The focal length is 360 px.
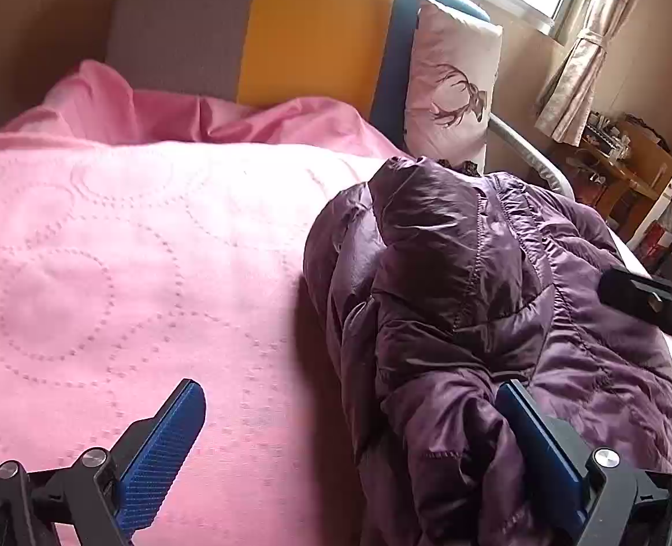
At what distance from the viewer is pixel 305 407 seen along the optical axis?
0.648ft

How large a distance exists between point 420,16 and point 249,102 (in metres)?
0.527

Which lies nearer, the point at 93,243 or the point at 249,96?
the point at 93,243

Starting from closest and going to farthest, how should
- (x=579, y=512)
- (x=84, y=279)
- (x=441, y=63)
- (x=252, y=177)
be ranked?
(x=579, y=512)
(x=84, y=279)
(x=252, y=177)
(x=441, y=63)

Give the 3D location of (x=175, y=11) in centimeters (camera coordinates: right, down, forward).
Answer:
(-41.3, -66.0, 66.0)

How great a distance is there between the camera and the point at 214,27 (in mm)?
714

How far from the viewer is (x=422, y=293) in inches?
5.35

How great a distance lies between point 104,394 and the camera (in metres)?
0.165

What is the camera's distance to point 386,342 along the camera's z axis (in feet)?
0.429

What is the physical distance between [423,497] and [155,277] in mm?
221

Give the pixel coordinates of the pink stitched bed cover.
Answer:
(62,270)

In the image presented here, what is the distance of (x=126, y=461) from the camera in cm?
6.8

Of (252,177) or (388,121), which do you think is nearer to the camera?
(252,177)

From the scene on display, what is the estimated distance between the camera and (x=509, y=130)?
38.46 inches

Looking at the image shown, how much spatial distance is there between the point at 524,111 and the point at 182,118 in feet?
4.814

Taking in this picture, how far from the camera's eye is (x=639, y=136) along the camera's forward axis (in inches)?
55.77

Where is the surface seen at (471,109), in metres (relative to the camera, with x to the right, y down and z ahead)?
(0.383, -0.475, 0.908)

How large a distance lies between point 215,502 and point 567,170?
201.5 centimetres
